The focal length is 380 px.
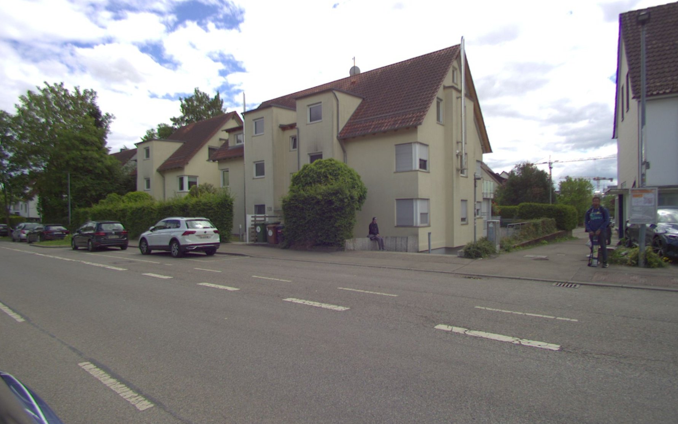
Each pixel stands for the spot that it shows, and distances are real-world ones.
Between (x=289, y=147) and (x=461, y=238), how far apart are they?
476 inches

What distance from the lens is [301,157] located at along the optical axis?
22686 mm

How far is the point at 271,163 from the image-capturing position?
2429 cm

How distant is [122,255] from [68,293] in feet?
33.5

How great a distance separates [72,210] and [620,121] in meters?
46.0

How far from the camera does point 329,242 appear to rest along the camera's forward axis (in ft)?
53.2

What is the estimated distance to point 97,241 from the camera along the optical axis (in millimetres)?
19077

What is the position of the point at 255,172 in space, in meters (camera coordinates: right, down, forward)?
(-5.61, -2.58, 25.55)

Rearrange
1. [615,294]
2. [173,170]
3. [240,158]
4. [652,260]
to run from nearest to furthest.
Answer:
1. [615,294]
2. [652,260]
3. [240,158]
4. [173,170]

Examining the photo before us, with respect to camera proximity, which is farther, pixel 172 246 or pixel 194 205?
pixel 194 205

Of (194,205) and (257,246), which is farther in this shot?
(194,205)

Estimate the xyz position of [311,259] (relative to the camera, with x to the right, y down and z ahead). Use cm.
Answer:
(-102, 170, 1404)

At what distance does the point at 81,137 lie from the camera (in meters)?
37.0

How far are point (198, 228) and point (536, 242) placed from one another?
16233 millimetres

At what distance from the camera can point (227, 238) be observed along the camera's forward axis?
21084 mm

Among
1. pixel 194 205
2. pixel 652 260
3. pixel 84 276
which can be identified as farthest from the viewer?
pixel 194 205

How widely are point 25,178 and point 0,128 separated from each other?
5644 millimetres

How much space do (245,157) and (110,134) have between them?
21.7 m

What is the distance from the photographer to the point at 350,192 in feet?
51.8

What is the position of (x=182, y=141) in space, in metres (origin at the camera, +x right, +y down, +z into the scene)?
(-15.58, -6.80, 37.68)

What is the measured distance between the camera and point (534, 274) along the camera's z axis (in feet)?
31.0

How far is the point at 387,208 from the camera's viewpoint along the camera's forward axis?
2017cm

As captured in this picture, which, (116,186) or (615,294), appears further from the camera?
(116,186)
